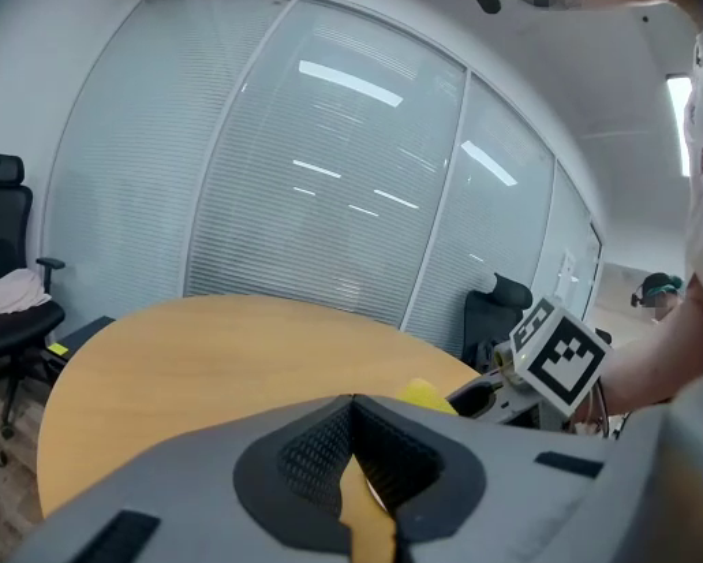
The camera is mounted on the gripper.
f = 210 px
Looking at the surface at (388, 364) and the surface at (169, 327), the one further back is the surface at (388, 364).
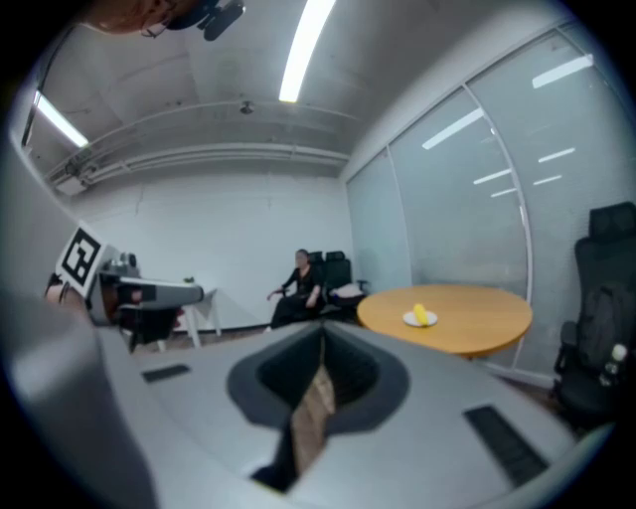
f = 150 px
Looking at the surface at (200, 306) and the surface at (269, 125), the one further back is the surface at (269, 125).
